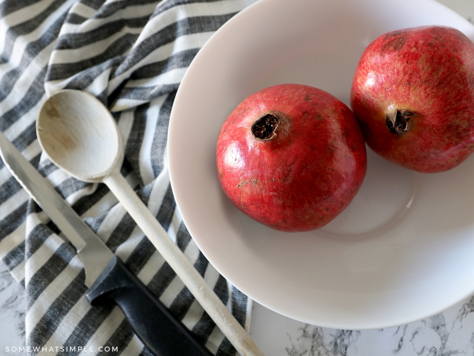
(1) The pomegranate calyx @ 399,120 is how far from the spot at pixel 272,200? (Unit: centimetres)
Solution: 9.2
(2) how far away is the pomegranate calyx @ 399,120 from the camera in this shot
(Unit: centimetres)
Solution: 34.3
(3) Camera distance of the spot at pixel 410,233? (Unit: centimetres)
Solution: 41.5
(4) I'm wondering how far the pomegranate @ 291,156 is from the spot at pixel 377,171. (Unit: centimetres)
Solution: 11.3
(5) Tell me: the pomegranate @ 291,156 or the spot at pixel 222,292, which is nearer the camera?
Solution: pomegranate @ 291,156
(6) Is the spot at pixel 377,171 in front of the spot at pixel 272,200, as seen from the camera? Write 1 for yes and 0 for no.
Solution: 0
